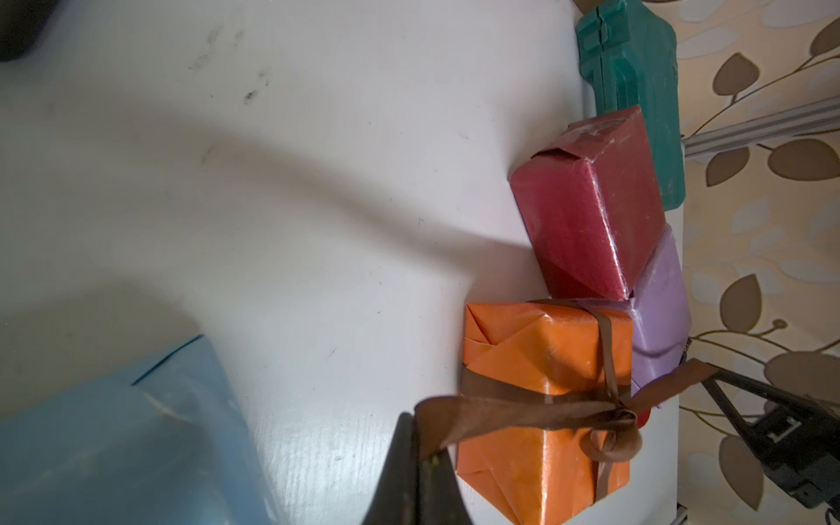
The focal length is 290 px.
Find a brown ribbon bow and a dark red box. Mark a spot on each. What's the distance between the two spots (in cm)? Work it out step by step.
Brown ribbon bow: pixel (614, 434), depth ≈ 21.8 cm
Dark red box: pixel (584, 187), depth ≈ 23.7 cm
Gap across the image ≈ 17.7 cm
Depth gap = 23.7 − 21.8 = 1.9 cm
Total distance = √(gap across the image² + depth gap²) = √(17.7² + 1.9²) = 17.8 cm
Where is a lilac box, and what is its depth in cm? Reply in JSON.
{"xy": [657, 303], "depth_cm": 29.8}
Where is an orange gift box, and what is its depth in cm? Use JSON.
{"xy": [529, 345], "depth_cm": 20.0}
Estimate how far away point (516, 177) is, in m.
0.279
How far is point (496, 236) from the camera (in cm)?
27.5
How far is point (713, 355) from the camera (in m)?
0.609
